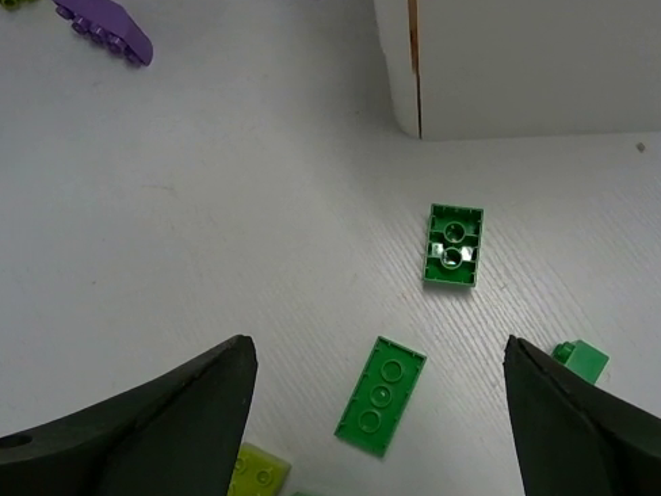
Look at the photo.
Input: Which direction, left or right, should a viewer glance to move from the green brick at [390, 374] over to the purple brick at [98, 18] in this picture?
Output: Left.
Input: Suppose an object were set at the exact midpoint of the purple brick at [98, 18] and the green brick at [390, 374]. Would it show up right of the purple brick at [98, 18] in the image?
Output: Yes.
